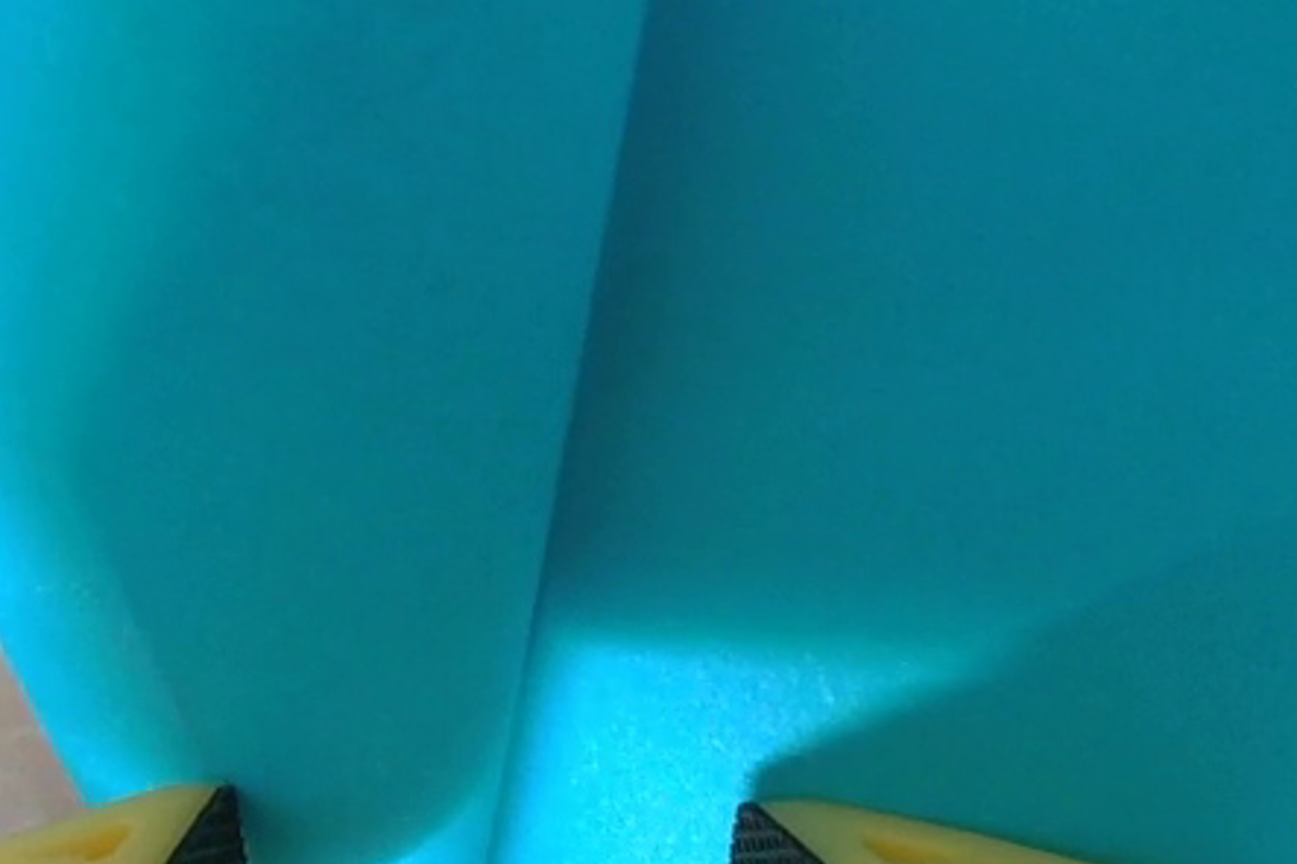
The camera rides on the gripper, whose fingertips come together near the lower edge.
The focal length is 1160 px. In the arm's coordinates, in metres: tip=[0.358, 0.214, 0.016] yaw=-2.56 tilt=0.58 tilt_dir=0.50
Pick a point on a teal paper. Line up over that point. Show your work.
Teal paper: pixel (961, 487)
Spot straight below the gripper: (557, 781)
Offset right in the picture ≈ 0.028 m
Offset up in the picture ≈ 0.035 m
Picture right, in the arm's axes = (cos(yaw), sin(yaw)) = (cos(-2.56), sin(-2.56)) = (-0.836, -0.549)
Picture up, in the arm's axes = (-sin(yaw), cos(yaw)) = (0.549, -0.836)
Move = offset right · picture right + offset up · picture up = 0.028 · (-0.836, -0.549) + 0.035 · (0.549, -0.836) = (-0.004, -0.045) m
Goal = tip + move = (0.358, 0.214) + (-0.004, -0.045) = (0.354, 0.169) m
Length of the move = √((-0.004)² + (-0.045)²) = 0.045 m
Lined up to begin with (within 0.02 m)? 0.045 ≥ 0.02, so no
